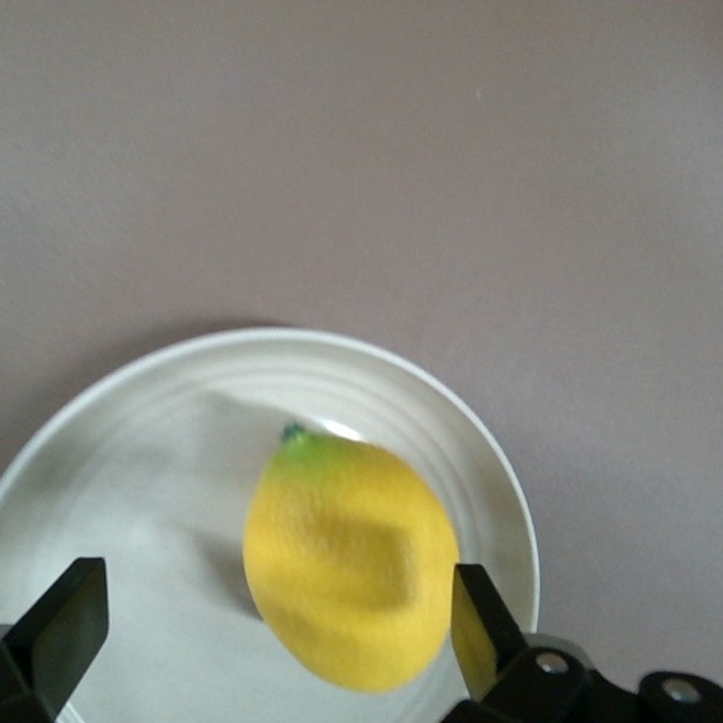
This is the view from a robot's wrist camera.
With the gripper as reference, the plate at (103, 484) sits to the left.
The off-center distance of the lemon at (350, 560) from the gripper centerline is 2.0 cm right.
The fingertips would draw even with the plate at (103, 484) after a forward move of 3.4 cm.
